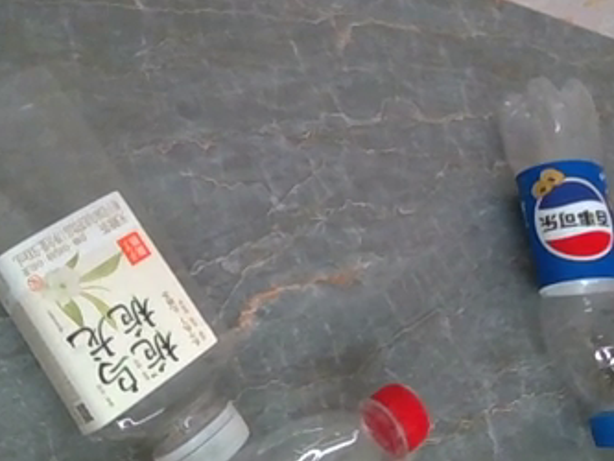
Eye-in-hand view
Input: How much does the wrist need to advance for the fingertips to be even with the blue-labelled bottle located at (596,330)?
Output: 269 millimeters
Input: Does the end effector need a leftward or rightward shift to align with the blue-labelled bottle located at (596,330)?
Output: right
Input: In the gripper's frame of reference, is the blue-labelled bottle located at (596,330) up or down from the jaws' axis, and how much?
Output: down: 196 millimeters
